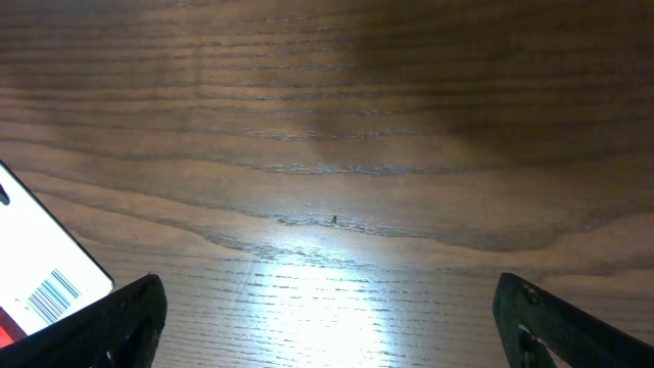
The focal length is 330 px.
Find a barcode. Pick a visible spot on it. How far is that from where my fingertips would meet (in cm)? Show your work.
Where the fingertips would meet: at (323, 304), depth ~ 9.5 cm
Barcode: at (51, 300), depth ~ 20.2 cm
Forward = object depth - fingertip depth = 20.2 - 9.5 = 10.7 cm
Right of the fingertips ~ -16.7 cm
Down from the fingertips ~ 3.8 cm
Distance = sqrt(forward**2 + right**2 + down**2) = sqrt(10.7**2 + (-16.7)**2 + 3.8**2) = 20.2 cm
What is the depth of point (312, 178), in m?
0.16
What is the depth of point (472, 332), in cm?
15.8
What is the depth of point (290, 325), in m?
0.18
